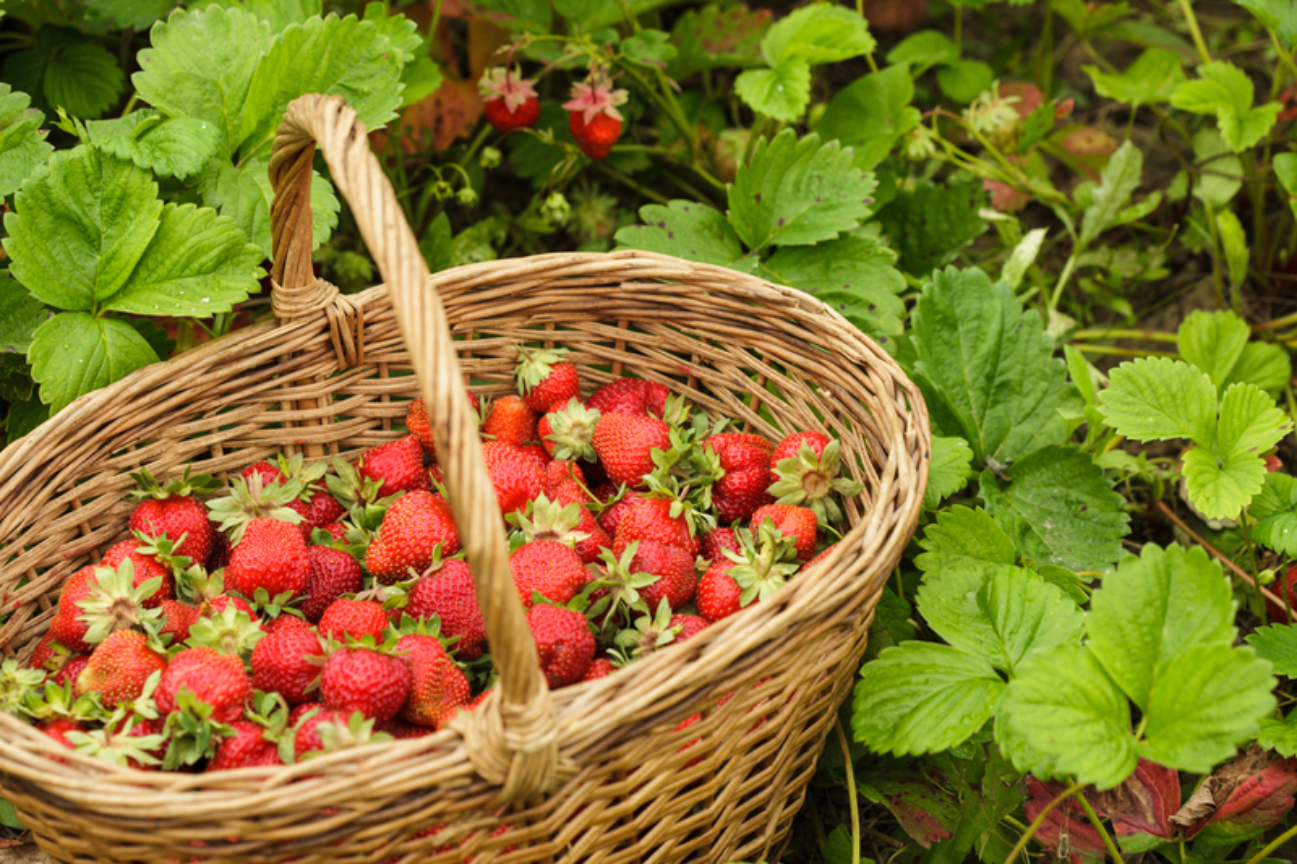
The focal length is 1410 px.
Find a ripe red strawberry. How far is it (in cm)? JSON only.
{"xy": [451, 607], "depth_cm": 48.0}
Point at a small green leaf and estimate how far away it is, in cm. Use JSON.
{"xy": [999, 613], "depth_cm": 49.5}
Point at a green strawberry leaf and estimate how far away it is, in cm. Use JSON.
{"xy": [988, 367], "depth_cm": 60.0}
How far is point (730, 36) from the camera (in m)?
0.759
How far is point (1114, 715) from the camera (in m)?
0.425
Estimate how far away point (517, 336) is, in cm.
58.4
